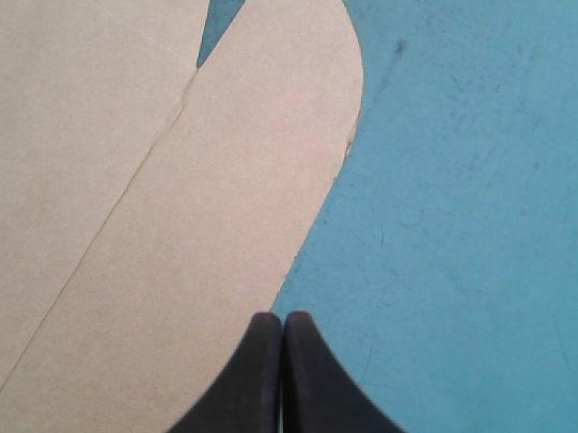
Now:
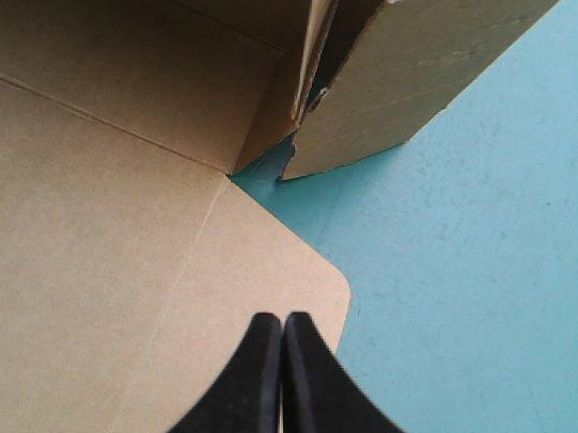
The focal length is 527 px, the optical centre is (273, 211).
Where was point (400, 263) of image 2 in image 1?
[426, 194]
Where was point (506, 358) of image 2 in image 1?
[533, 291]
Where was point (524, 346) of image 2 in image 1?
[552, 279]
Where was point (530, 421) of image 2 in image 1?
[554, 354]
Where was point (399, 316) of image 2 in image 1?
[424, 247]
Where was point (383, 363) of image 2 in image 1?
[406, 294]
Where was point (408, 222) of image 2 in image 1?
[437, 151]
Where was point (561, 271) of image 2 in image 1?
out of view
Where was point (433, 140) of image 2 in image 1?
[466, 63]
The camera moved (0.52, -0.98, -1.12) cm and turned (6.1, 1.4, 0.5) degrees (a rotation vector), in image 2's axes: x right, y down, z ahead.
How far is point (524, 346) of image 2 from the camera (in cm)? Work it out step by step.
Match in image 1: (552, 279)
Lens distortion: small
Without the rotation = (552, 279) rotated by (-6.1, -1.4, -0.5) degrees = (542, 333)
Disparity in x = 542 - 524 = 18 px
Pixels from centre = 542 - 273 = 269 px
Depth = (focal length × move right - pixels from centre × move ahead) / disparity = (527 × 0.52 - 269 × (-1.12)) / 18 = (274.04 - (-301.28)) / 18 = 575.32 / 18 = 32.0 cm
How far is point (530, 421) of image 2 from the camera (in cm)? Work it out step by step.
Match in image 1: (554, 354)
Lens distortion: small
Without the rotation = (554, 354) rotated by (-6.1, -1.4, -0.5) degrees = (549, 411)
Disparity in x = 549 - 530 = 19 px
Pixels from centre = 549 - 273 = 276 px
Depth = (focal length × move right - pixels from centre × move ahead) / disparity = (527 × 0.52 - 276 × (-1.12)) / 19 = (274.04 - (-309.12)) / 19 = 583.16 / 19 = 30.7 cm
